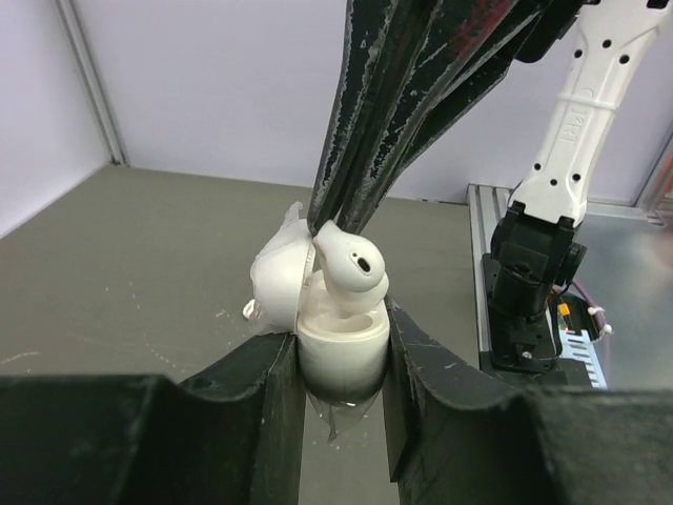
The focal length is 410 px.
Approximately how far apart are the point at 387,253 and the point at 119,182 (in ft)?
1.717

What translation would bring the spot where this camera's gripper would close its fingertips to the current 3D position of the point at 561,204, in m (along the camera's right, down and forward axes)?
(0.209, -0.066, 0.241)

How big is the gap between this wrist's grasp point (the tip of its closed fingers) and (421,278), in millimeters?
430

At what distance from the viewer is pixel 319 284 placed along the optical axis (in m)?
0.107

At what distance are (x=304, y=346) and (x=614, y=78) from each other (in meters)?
0.385

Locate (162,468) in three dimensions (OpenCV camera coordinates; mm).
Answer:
(-17, 20, 37)

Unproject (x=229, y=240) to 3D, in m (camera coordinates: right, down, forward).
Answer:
(-0.171, -0.019, 0.626)

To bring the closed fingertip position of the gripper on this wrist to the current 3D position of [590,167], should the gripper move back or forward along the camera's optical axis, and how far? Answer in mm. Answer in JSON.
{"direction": "forward", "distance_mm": 229}

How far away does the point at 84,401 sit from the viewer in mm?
34

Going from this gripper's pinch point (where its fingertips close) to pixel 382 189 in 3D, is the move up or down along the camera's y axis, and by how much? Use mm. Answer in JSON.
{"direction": "up", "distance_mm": 34}

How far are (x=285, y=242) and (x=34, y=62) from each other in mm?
805

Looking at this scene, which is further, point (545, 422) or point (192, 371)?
point (192, 371)

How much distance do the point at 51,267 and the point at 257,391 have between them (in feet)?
2.094

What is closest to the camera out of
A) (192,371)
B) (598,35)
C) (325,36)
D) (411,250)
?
(598,35)

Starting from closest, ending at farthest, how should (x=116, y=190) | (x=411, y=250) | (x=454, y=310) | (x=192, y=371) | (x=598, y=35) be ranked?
(x=598, y=35) < (x=192, y=371) < (x=454, y=310) < (x=411, y=250) < (x=116, y=190)

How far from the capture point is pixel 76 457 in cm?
3.1

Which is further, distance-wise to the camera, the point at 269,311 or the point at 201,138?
the point at 201,138

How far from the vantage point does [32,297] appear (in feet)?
1.715

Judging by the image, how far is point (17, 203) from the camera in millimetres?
669

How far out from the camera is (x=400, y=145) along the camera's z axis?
3.54 inches

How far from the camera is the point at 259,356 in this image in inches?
3.58

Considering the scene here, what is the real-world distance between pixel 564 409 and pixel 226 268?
1.870 ft

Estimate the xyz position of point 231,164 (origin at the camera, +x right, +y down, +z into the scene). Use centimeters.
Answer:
(-22.3, -18.0, 83.3)

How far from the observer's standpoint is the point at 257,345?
0.322 ft

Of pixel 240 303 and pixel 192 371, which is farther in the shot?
pixel 240 303

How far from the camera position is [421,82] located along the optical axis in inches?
3.26

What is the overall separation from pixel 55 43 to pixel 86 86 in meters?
0.084
